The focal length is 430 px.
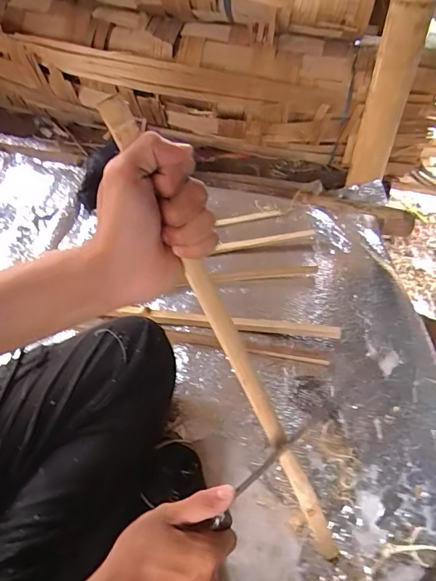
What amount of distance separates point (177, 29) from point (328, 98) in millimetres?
423

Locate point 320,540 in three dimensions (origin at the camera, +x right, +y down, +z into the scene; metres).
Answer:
(0.117, 0.288, 0.495)

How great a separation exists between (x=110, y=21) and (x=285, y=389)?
100.3 cm

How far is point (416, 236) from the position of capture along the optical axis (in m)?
2.139

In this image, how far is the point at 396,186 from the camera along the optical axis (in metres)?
2.405

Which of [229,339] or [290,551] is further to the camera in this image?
[290,551]

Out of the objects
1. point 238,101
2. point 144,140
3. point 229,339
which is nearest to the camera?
point 144,140

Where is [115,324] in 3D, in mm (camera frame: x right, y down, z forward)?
(-124, 41, 523)

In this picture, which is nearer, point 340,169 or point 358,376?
point 358,376

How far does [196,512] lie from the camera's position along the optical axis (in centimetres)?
36.8

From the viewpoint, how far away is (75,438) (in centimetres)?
43.6

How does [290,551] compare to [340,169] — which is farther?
[340,169]

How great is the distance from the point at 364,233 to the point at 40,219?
70.1 centimetres

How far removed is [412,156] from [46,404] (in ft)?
3.552

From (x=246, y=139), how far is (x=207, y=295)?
0.796m

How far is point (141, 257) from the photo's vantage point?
0.298 metres

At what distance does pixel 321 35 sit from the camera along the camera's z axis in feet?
3.401

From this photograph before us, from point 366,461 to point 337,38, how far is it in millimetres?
948

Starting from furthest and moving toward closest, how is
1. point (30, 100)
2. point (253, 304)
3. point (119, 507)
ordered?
1. point (30, 100)
2. point (253, 304)
3. point (119, 507)

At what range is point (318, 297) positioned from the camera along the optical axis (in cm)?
77.8

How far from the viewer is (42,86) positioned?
1.071 meters

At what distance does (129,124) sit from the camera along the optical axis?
29.7 centimetres

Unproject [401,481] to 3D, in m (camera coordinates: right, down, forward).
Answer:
(0.233, 0.243, 0.544)
